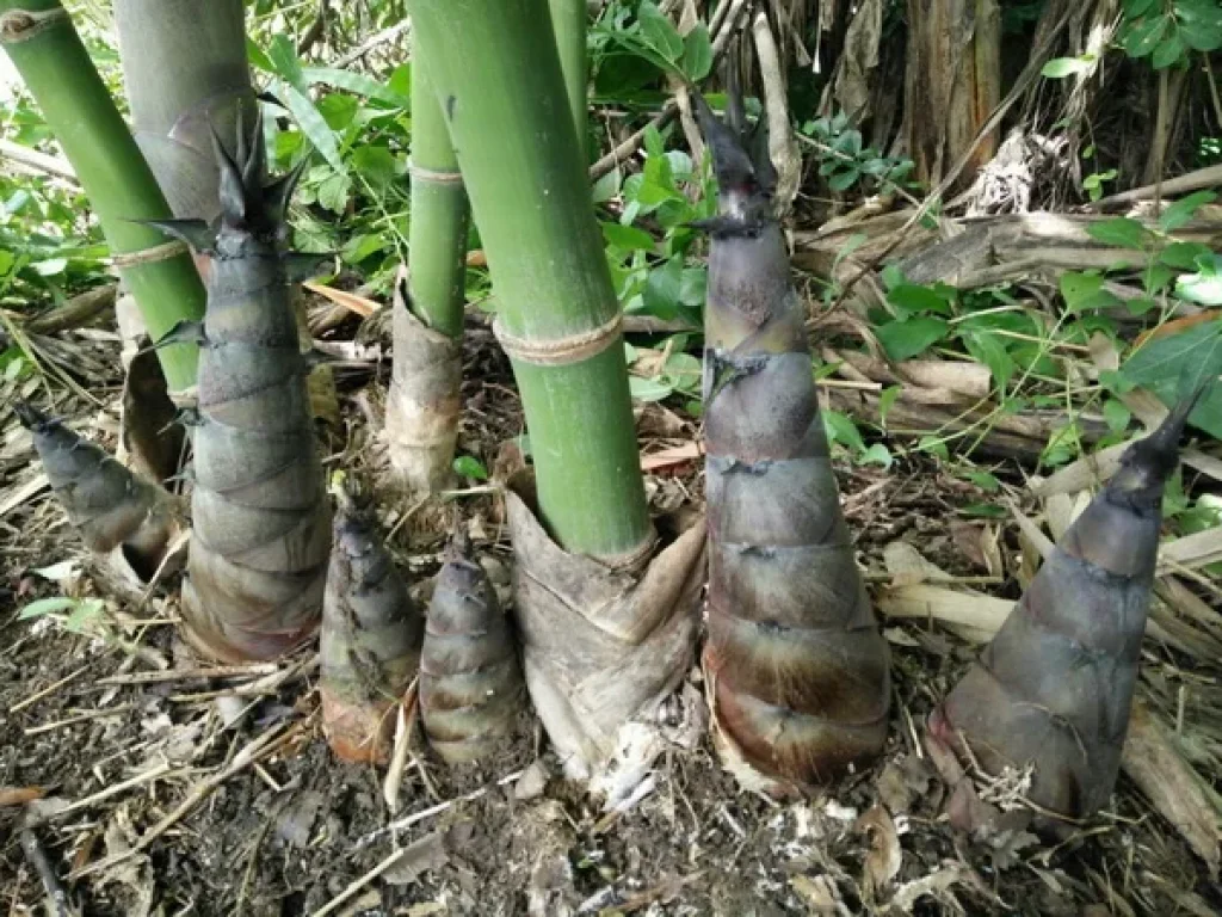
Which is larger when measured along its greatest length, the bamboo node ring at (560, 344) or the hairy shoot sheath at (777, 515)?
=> the hairy shoot sheath
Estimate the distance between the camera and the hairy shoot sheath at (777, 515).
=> 0.888 m
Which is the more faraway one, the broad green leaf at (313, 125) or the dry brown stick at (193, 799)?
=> the broad green leaf
